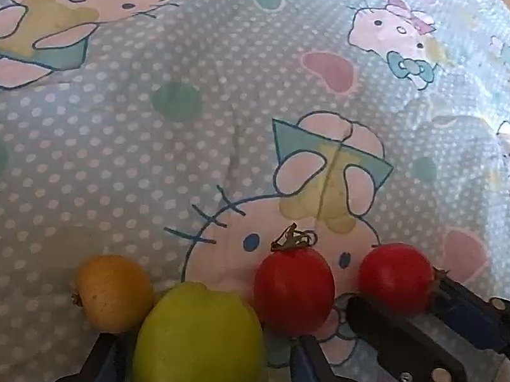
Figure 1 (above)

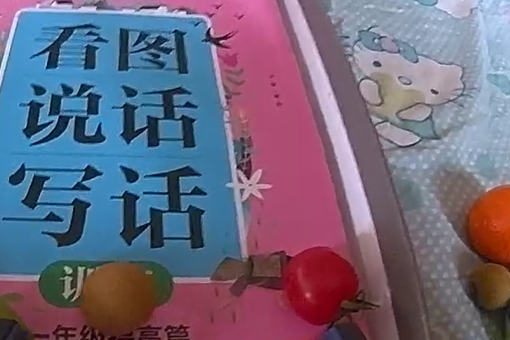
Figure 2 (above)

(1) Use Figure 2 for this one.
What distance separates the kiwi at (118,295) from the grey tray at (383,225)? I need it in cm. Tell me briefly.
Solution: Best guess: 11.2cm.
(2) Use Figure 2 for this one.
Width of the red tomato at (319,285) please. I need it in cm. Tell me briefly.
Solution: The red tomato at (319,285): about 2.8cm.
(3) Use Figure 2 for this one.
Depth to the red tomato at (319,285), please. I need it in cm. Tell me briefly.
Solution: Roughly 17.8cm from the viewpoint.
